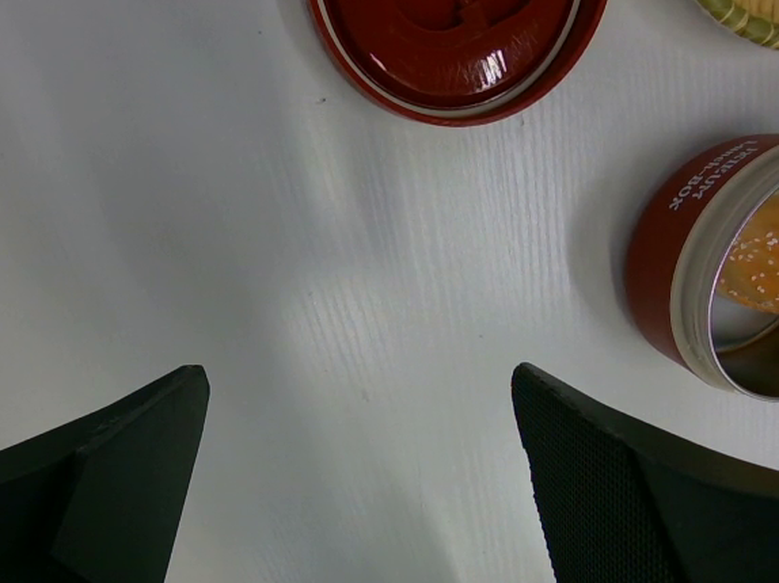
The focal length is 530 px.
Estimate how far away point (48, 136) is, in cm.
20.1
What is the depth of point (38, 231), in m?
0.211
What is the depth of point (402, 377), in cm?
25.9
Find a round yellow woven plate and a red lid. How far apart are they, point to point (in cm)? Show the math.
Round yellow woven plate: at (744, 7), depth ≈ 20.8 cm
Red lid: at (460, 54), depth ≈ 20.7 cm
Gap across the image ≈ 11.4 cm
Depth gap = 20.8 - 20.7 = 0.1 cm
Total distance = sqrt(gap across the image^2 + depth gap^2) = sqrt(11.4^2 + 0.1^2) = 11.4 cm
